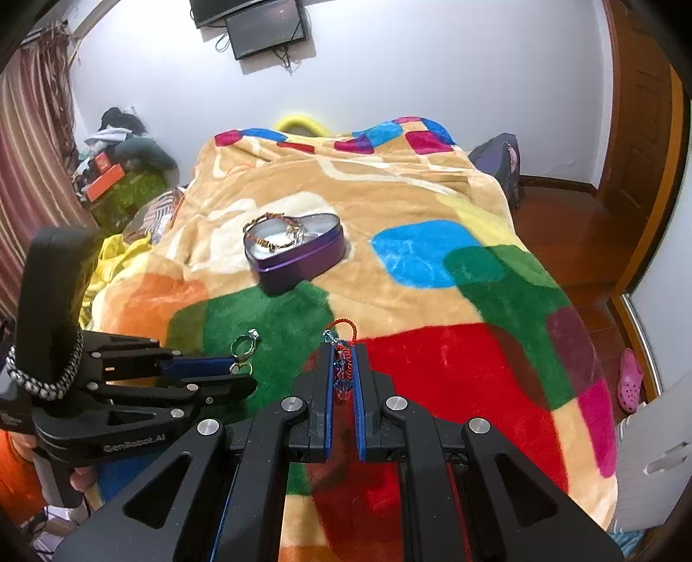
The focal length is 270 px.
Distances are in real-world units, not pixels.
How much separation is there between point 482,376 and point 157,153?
6.395ft

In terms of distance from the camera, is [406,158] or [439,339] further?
[406,158]

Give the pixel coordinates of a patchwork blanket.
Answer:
(432, 258)

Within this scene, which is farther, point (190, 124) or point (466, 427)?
point (190, 124)

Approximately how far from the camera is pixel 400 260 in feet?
0.766

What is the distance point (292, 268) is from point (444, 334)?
0.131 metres

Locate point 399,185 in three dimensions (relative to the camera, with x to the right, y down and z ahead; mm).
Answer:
(86, -139, 345)

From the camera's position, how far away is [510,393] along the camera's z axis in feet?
0.415

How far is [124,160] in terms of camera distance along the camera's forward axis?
1.125 metres

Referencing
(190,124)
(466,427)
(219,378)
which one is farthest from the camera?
(190,124)

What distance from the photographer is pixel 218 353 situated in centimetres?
19.4

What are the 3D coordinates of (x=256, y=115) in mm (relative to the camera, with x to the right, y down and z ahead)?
(-461, -969, 1244)

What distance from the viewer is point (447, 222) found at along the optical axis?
0.266 meters

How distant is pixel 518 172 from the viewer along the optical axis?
1.040m

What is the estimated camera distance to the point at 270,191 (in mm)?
372

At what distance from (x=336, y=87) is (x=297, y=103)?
0.231m

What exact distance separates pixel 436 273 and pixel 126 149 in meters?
1.851

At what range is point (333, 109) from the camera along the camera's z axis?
47.41 inches

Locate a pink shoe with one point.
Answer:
[629, 381]
